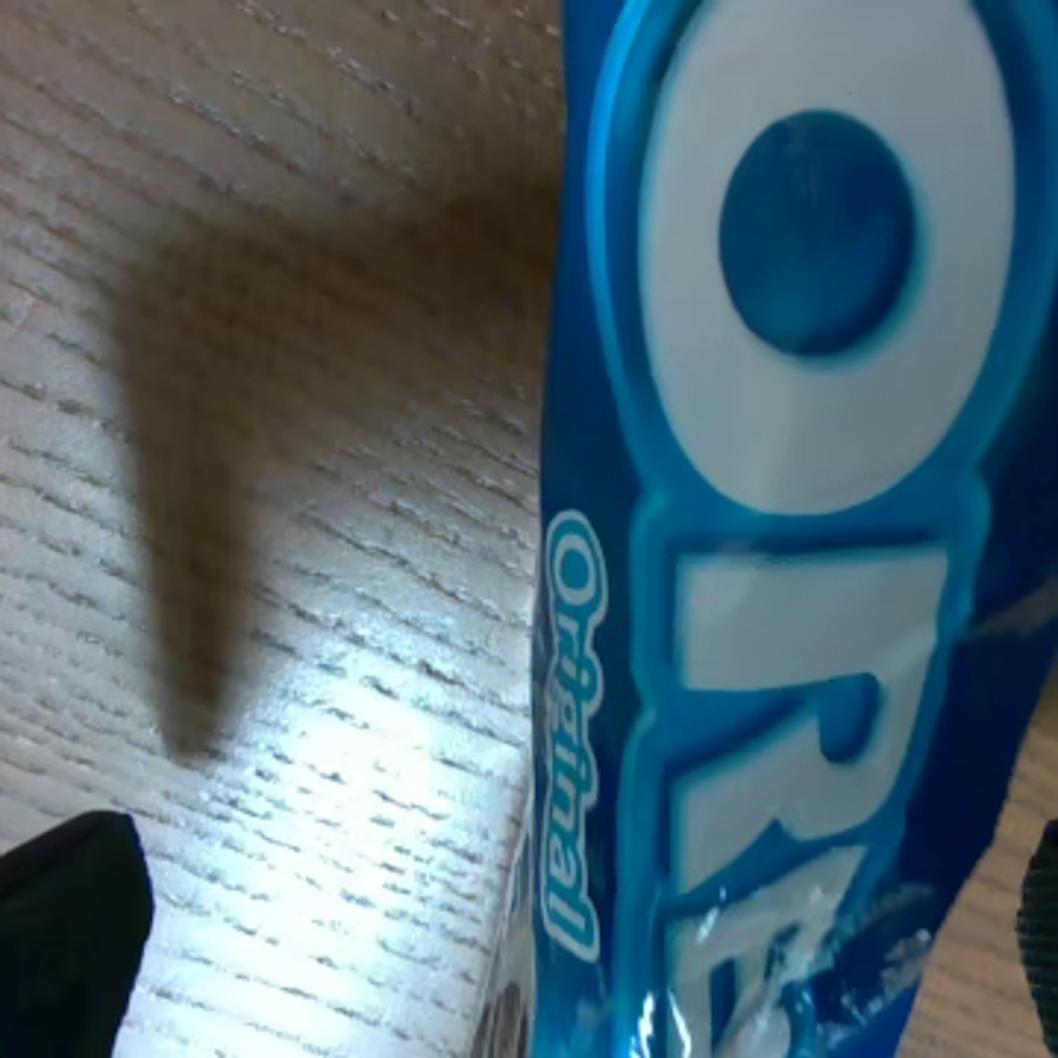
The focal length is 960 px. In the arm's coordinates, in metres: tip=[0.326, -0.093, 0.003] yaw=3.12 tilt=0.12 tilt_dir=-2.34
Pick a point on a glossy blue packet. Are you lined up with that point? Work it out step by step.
Glossy blue packet: at (906, 192)
Spot straight below the gripper: (558, 780)
Offset right in the image ≈ 0.015 m
Offset up in the image ≈ 0.064 m
Image right, in the arm's axes = (cos(yaw), sin(yaw)) = (cos(3.12), sin(3.12)) = (-1.000, 0.022)
Image up, in the arm's axes = (-sin(yaw), cos(yaw)) = (-0.022, -1.000)
Move = offset right × image right + offset up × image up = 0.015 × (-1.000, 0.022) + 0.064 × (-0.022, -1.000) = (-0.016, -0.064) m
Goal = tip + move = (0.326, -0.093) + (-0.016, -0.064) = (0.310, -0.157) m
Length of the move = √((-0.016)² + (-0.064)²) = 0.066 m
Lined up (within 0.02 m)? 0.066 ≥ 0.02, so no
